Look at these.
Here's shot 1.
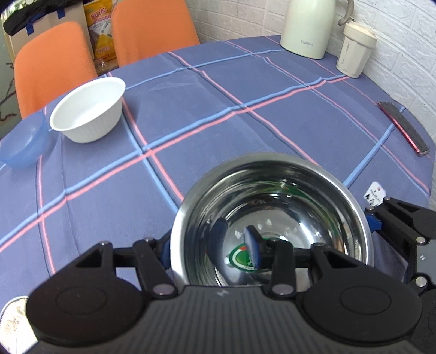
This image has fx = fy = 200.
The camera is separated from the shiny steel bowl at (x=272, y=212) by 163 millimeters.
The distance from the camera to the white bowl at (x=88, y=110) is 240 millimeters.
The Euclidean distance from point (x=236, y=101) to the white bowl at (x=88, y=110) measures 222 millimeters.
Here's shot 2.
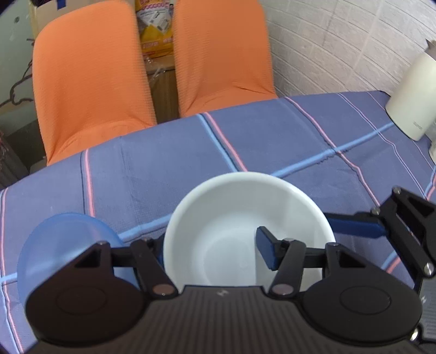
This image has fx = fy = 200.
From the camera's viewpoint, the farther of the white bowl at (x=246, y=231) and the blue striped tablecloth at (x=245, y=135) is the blue striped tablecloth.
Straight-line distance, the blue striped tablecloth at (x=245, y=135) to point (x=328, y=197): 117 millimeters.
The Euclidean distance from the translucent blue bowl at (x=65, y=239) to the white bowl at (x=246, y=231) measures 141 millimeters.
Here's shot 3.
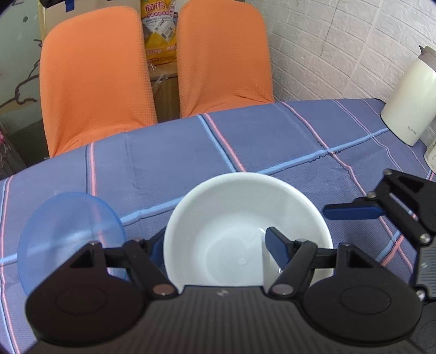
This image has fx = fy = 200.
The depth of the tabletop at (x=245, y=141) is 241 millimeters.
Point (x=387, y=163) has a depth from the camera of 272 millimeters.
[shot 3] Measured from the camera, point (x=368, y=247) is 175 millimeters away.
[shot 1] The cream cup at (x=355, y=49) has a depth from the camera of 325 millimeters.
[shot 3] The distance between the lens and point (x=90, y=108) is 475 millimeters.
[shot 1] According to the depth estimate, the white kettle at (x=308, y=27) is 356 millimeters from the camera.
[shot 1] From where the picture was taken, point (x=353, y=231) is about 124 millimeters away.
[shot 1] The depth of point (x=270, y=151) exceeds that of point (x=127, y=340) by 188 millimeters.
